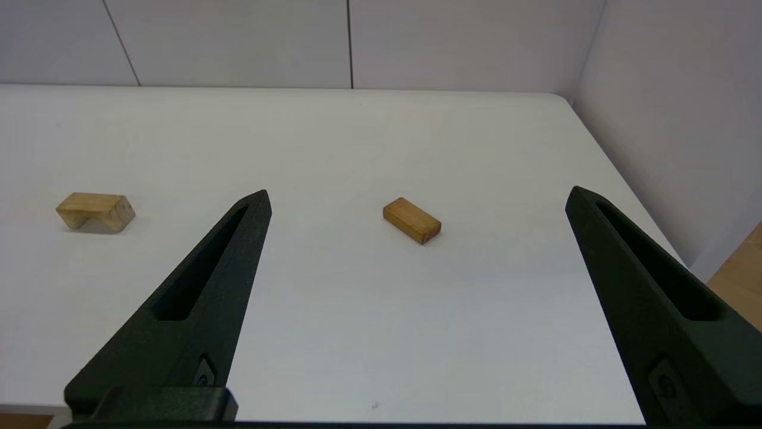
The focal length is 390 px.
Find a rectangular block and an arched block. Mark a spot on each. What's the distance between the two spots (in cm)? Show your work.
Rectangular block: pixel (411, 221), depth ≈ 39.6 cm
Arched block: pixel (95, 210), depth ≈ 40.2 cm
Offset across the image ≈ 33.8 cm
Depth offset = 40.2 - 39.6 = 0.6 cm
Distance = √(offset across the image² + depth offset²) = √(33.8² + 0.6²) = 33.8 cm
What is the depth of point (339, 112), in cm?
60.8
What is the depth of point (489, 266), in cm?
37.9
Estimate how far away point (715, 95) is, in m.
0.379
